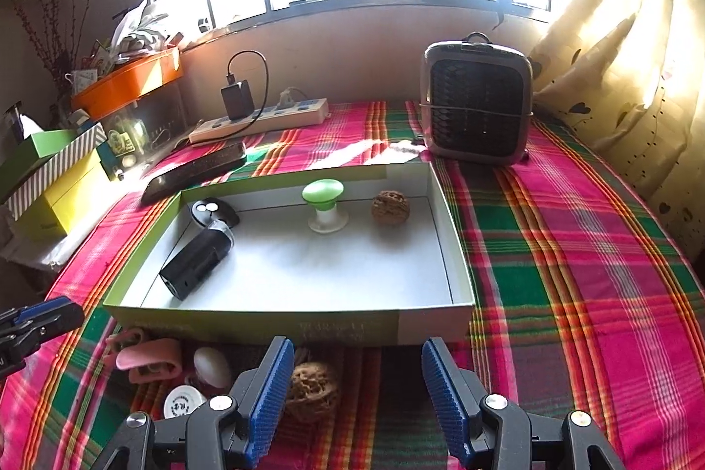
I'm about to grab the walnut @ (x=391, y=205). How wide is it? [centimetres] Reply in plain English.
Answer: The real-world width of the walnut @ (x=391, y=205) is close to 2.8 centimetres.
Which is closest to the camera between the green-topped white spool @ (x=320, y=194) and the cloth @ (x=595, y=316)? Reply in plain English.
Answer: From the camera's viewpoint, the closer of the green-topped white spool @ (x=320, y=194) and the cloth @ (x=595, y=316) is the cloth.
